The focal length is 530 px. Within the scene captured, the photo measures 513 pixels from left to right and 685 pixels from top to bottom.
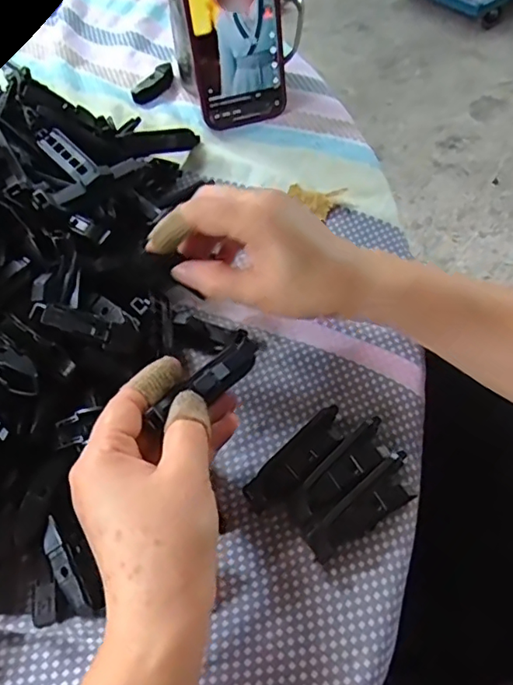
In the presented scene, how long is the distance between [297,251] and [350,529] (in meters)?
0.149

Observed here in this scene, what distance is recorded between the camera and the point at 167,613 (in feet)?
0.645

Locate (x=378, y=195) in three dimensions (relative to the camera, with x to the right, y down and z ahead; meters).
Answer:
(0.095, -0.114, 0.414)

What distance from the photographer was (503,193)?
1569 millimetres

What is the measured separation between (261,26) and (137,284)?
250 mm

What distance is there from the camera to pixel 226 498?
301 millimetres

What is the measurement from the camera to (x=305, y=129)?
472 millimetres

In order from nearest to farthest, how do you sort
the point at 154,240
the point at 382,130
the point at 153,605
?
the point at 153,605 < the point at 154,240 < the point at 382,130

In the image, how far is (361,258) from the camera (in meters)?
0.311

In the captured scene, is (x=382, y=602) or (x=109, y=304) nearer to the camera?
(x=382, y=602)

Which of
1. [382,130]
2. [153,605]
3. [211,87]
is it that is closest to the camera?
[153,605]

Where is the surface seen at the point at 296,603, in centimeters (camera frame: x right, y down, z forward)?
(2.0, 13.3, 27.1)

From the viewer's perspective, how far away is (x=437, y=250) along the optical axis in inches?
56.62

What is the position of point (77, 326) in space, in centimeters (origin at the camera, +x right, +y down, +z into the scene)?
(-9.8, -0.9, 29.1)

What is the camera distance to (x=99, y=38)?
0.567 m

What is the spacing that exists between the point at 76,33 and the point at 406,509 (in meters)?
0.565

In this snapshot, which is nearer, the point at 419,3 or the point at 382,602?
the point at 382,602

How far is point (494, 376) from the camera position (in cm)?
33.9

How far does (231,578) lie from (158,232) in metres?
0.190

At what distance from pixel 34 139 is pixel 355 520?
13.28 inches

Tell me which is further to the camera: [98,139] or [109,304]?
[98,139]

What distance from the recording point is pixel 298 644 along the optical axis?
261mm

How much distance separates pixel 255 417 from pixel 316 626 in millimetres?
117
